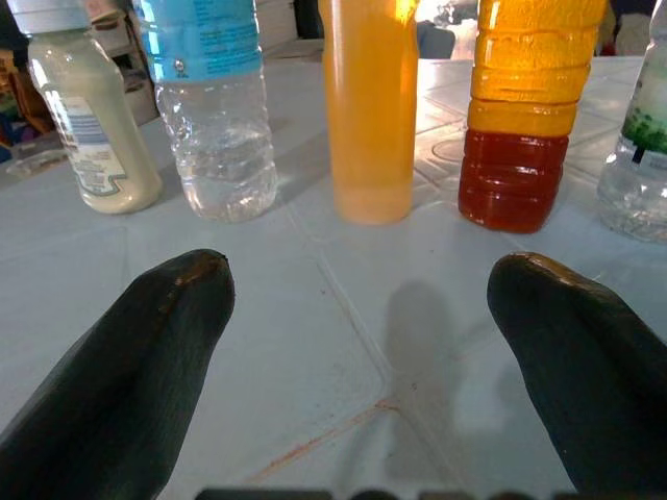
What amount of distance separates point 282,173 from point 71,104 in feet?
0.51

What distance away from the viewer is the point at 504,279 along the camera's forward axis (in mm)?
95

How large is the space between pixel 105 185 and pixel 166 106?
9.1 centimetres

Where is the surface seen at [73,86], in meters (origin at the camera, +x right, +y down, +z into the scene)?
(-0.165, -0.102, 0.264)

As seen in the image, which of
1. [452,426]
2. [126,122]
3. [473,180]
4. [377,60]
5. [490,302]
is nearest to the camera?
[490,302]

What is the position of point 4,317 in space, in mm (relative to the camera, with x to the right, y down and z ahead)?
(-180, 37, 228)

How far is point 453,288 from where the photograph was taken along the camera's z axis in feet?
0.72

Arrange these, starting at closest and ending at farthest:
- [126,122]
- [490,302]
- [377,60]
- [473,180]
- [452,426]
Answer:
[490,302] < [452,426] < [377,60] < [473,180] < [126,122]

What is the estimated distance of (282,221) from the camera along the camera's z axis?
29.1 centimetres

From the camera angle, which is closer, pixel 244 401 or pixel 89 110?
pixel 244 401

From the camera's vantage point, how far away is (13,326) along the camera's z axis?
8.70 inches

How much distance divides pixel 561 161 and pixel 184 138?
21.9cm

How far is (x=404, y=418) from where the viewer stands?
160mm

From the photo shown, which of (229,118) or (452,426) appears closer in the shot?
(452,426)

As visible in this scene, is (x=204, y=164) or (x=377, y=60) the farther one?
(x=204, y=164)

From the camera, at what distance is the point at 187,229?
11.46 inches

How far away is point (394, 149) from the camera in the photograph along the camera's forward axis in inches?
9.92

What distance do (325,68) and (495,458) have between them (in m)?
0.20

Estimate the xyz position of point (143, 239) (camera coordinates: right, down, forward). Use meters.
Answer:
(-0.130, -0.007, 0.285)

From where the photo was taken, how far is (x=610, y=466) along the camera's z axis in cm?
6.6

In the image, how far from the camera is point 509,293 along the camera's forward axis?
94 millimetres

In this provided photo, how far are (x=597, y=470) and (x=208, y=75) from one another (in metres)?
0.24
